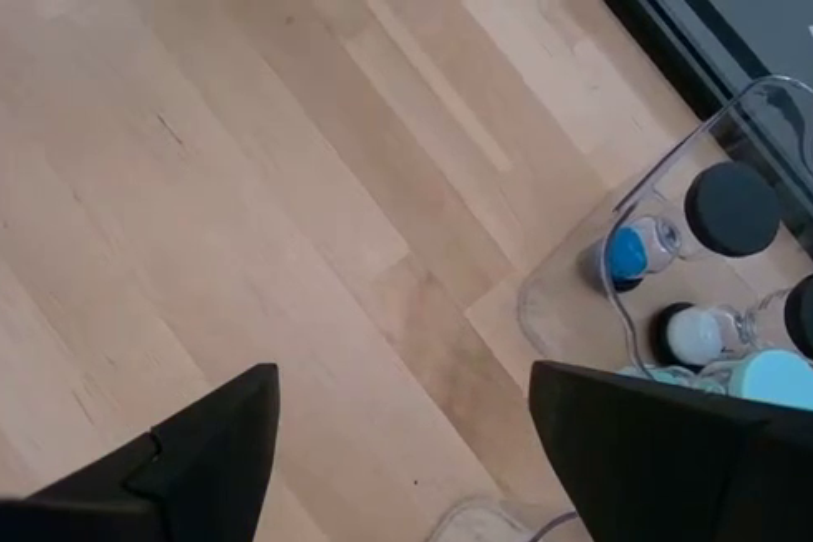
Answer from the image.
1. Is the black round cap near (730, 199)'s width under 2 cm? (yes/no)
No.
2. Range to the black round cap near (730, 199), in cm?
25.5 cm.
